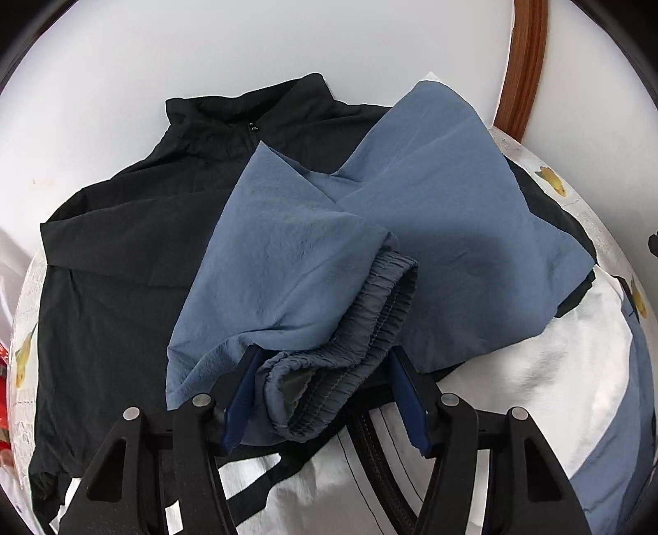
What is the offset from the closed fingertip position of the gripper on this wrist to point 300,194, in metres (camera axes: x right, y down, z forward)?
(-0.014, -0.086, 0.006)

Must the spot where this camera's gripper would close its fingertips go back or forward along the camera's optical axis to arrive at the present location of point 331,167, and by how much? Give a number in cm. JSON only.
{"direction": "forward", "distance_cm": 9.0}

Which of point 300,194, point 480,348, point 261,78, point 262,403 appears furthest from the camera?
point 261,78

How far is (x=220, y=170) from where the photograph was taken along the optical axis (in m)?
0.223

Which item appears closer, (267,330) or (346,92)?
(267,330)

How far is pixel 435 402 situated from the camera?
0.071 meters

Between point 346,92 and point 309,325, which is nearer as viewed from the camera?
point 309,325

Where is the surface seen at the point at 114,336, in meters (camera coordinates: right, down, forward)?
(-0.145, 0.035, 0.125)

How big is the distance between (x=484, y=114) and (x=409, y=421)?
0.619 meters

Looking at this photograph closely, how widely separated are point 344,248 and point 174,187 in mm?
208

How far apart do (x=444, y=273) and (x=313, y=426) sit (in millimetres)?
100

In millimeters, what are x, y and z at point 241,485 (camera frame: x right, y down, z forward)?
(-40, 95, 87)

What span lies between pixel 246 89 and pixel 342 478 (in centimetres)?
38.5

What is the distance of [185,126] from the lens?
0.728ft

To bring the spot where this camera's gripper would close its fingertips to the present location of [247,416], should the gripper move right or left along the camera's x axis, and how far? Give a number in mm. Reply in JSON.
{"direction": "left", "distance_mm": 28}

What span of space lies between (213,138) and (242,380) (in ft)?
0.909

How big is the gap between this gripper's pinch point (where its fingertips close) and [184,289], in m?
0.098

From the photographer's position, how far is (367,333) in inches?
3.79

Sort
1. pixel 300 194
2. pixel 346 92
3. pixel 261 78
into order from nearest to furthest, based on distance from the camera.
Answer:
pixel 300 194, pixel 261 78, pixel 346 92

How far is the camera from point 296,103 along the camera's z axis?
0.849 ft

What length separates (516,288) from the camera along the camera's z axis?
107 mm

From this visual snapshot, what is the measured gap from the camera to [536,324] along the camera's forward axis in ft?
0.327

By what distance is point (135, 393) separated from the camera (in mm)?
107

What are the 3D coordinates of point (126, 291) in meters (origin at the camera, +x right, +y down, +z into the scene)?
(-0.145, 0.005, 0.143)

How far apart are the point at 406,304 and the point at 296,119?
0.272m

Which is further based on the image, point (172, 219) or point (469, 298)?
point (172, 219)

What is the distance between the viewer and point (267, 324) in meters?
0.103
